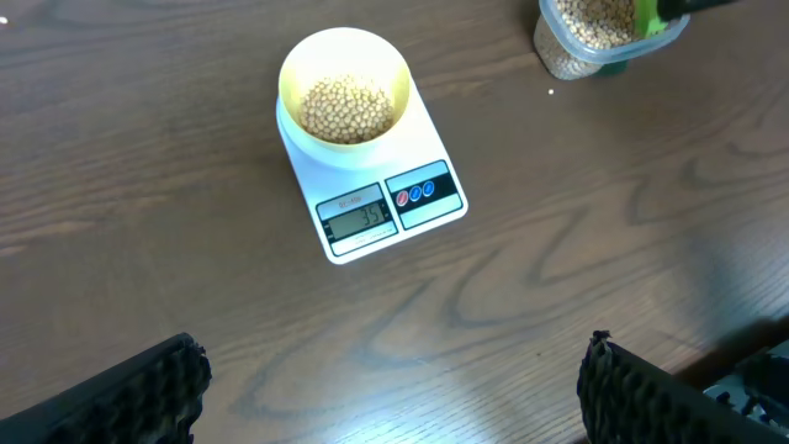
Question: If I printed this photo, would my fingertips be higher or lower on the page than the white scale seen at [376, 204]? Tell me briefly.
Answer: The fingertips are lower in the photo.

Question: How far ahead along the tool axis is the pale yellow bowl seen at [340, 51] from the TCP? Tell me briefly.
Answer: It's 34.2 cm.

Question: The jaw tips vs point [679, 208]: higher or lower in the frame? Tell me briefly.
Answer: In the frame, the jaw tips appear lower than point [679, 208].

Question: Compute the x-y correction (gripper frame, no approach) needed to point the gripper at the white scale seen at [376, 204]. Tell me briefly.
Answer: The gripper should go 2.1 cm left and 8.6 cm down.

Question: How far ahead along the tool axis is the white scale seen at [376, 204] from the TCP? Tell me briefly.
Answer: It's 29.4 cm.

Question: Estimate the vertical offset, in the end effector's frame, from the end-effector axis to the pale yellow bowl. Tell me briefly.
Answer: Shift 5.1 cm up to line up.

